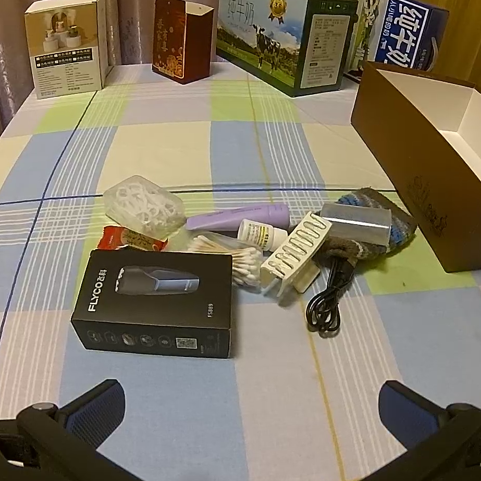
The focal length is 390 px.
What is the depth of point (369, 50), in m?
0.66
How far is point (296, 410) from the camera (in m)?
0.30
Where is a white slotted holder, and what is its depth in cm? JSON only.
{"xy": [297, 253], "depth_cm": 34.7}
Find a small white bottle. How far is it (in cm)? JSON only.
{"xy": [260, 233], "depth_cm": 38.2}
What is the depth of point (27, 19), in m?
0.46
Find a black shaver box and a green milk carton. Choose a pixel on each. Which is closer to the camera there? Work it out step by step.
Black shaver box: pixel (158, 304), depth ≈ 29.4 cm
Green milk carton: pixel (283, 32), depth ≈ 56.7 cm
Comparison: 29.4 < 56.7
Answer: black shaver box
